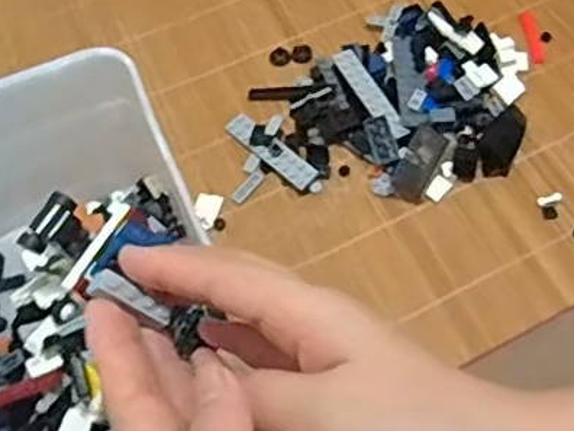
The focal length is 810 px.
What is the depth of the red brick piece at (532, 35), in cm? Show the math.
Edges: (527, 11), (540, 65)
Actual size: about 4.0 cm
Size in pixels = sqrt((540 - 527)^2 + (65 - 11)^2) = 56 px
Depth = focal length * actual size / size in pixels = 810 * 4.0 / 56 = 57.9 cm
